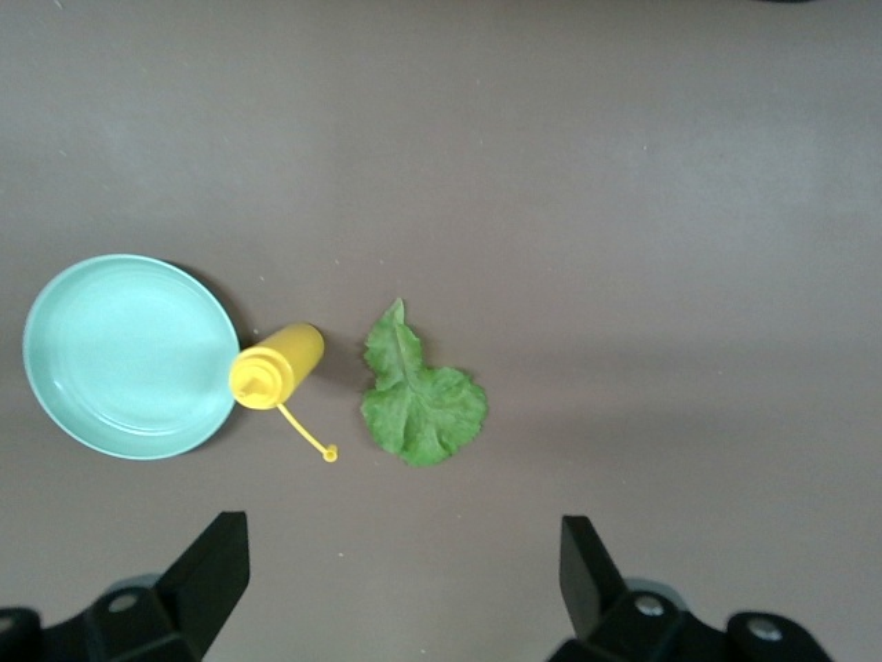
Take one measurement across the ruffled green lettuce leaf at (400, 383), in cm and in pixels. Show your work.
Physical size ≈ 14.1 cm
Edge pixels: (365, 345), (458, 447)
Size in the image = √((458 − 365)² + (447 − 345)²) = 138 px
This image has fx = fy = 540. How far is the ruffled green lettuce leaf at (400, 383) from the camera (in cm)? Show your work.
Depth = focal length × physical size ÷ size in the image = 540 × 14.1 ÷ 138 = 55.2 cm
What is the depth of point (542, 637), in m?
0.601
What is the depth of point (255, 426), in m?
0.542
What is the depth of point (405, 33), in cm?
48.1
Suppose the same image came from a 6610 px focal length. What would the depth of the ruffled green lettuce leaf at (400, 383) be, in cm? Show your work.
Depth = focal length × physical size ÷ size in the image = 6610 × 14.1 ÷ 138 = 675.4 cm
